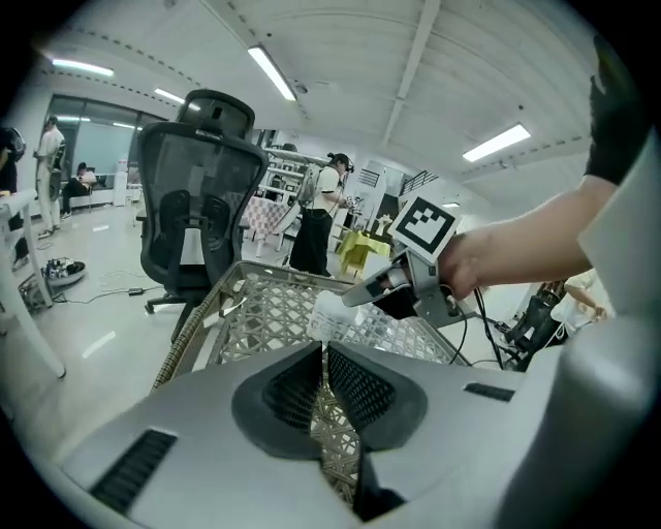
| closest to lens, the container at (331, 317) or the spot at (258, 128) | The container at (331, 317). |
| camera range to the spot at (381, 139) | 284 cm. |
| farther item, the spot at (230, 188) vs the spot at (233, 299) | The spot at (230, 188). |
| the spot at (209, 162) depth estimate | 43 cm. |
| more distant: the spot at (452, 316) or the spot at (336, 119) | The spot at (336, 119). |
| the spot at (258, 128) ↔ the container at (331, 317) distance | 522 cm. |
